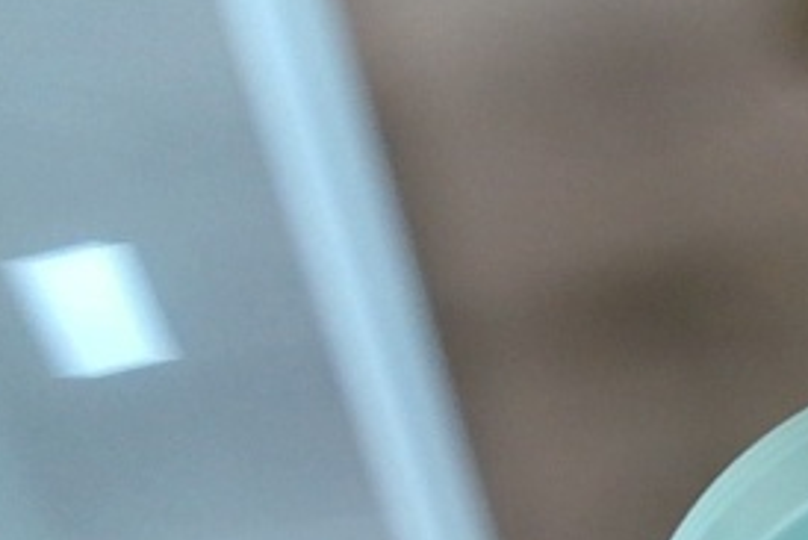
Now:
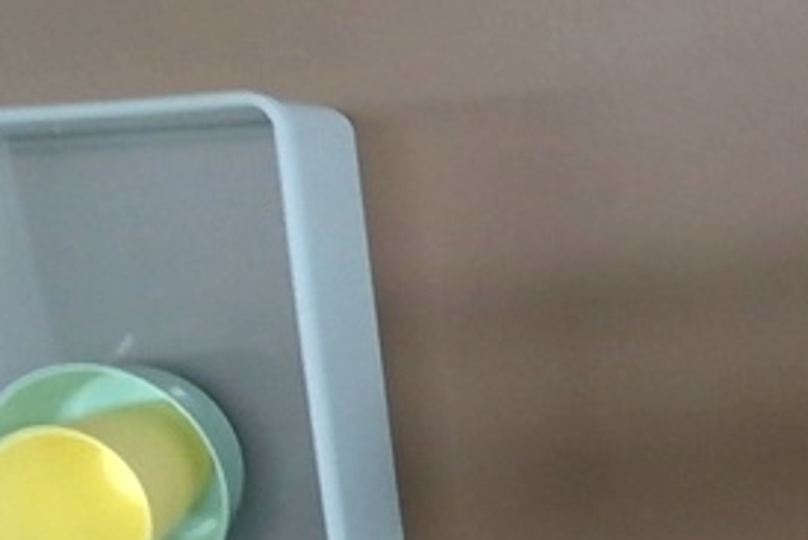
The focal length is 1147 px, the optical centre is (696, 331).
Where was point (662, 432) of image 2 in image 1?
[773, 205]
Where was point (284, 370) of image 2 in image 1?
[237, 193]
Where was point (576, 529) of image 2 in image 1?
[671, 351]
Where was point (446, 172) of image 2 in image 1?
out of view
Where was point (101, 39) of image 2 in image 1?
out of view
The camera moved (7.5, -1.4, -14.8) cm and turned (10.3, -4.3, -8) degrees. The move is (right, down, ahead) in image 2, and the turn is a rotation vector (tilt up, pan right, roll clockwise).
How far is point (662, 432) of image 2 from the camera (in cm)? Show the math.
Same point in image 1: (773, 205)
Lens distortion: small
Corrected for the turn = (773, 205) rotated by (-10.3, 4.3, 8) degrees = (862, 429)
Parallax in x = 862 - 662 = 200 px
Pixels from centre = 862 - 696 = 166 px
Depth = (focal length × move right - pixels from centre × move ahead) / parallax = (1147 × 7.5 - 166 × (-14.8)) / 200 = (8602.5 - (-2456.8)) / 200 = 11059.3 / 200 = 55.3 cm
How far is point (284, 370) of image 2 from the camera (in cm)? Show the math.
Same point in image 1: (237, 193)
Lens distortion: small
Corrected for the turn = (237, 193) rotated by (-10.3, 4.3, 8) degrees = (346, 346)
Parallax in x = 346 - 284 = 62 px
Pixels from centre = 346 - 696 = -350 px
Depth = (focal length × move right - pixels from centre × move ahead) / parallax = (1147 × 7.5 - (-350) × (-14.8)) / 62 = (8602.5 - 5180) / 62 = 3422.5 / 62 = 55.2 cm
